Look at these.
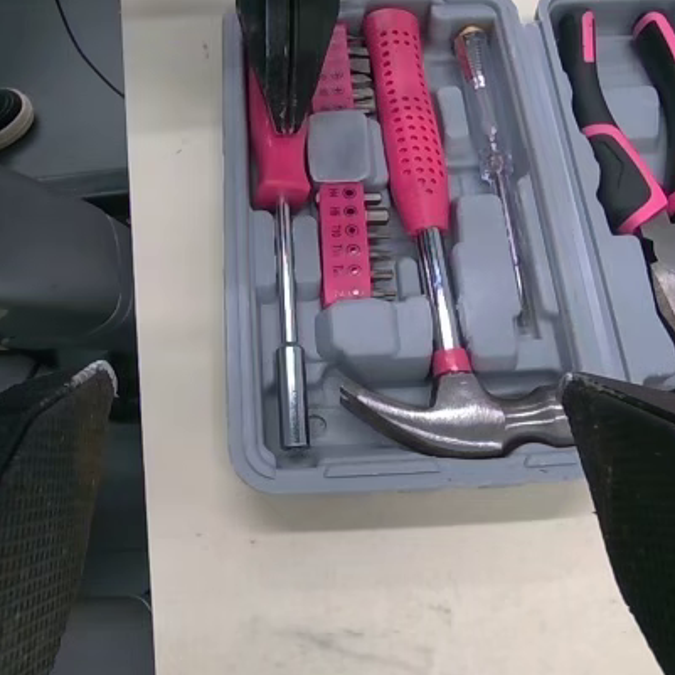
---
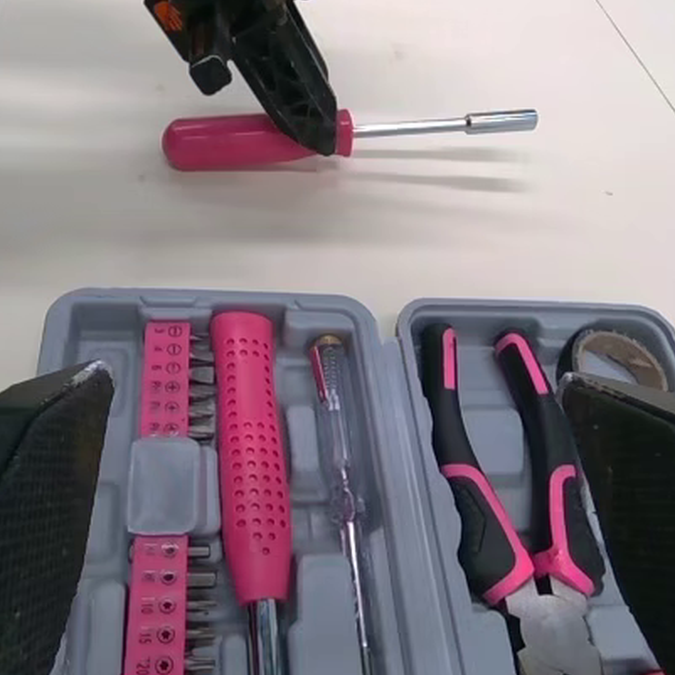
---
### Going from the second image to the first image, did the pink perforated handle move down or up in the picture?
up

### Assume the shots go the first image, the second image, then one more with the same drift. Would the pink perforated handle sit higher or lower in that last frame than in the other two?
lower

